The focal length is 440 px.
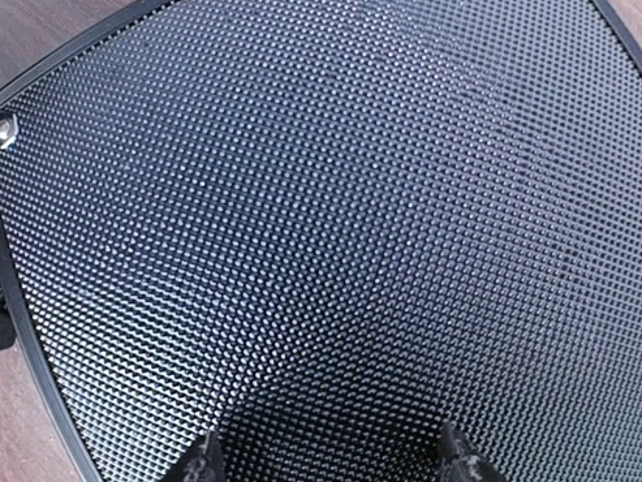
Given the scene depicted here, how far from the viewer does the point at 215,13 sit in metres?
0.107

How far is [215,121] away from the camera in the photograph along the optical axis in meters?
0.104

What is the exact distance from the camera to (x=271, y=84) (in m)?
0.105

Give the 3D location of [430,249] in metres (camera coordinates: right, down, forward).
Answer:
(0.025, 0.002, 0.100)

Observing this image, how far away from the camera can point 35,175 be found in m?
0.105

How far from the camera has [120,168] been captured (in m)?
0.104

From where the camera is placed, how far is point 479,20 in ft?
0.341

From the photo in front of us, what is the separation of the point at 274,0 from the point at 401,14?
0.035 meters

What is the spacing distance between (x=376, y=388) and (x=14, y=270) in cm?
10.1

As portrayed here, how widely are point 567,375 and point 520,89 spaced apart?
7.4cm

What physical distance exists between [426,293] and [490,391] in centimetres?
2.9

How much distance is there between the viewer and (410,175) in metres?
0.101

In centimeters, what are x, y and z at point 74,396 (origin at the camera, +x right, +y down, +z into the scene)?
(-6.4, 4.2, 9.9)

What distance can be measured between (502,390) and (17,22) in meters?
0.273

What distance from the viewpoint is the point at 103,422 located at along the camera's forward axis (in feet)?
0.322

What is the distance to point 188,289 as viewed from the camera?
10.1 centimetres

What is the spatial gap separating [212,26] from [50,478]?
0.201 metres

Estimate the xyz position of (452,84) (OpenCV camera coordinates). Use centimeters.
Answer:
(3.3, -3.9, 10.3)
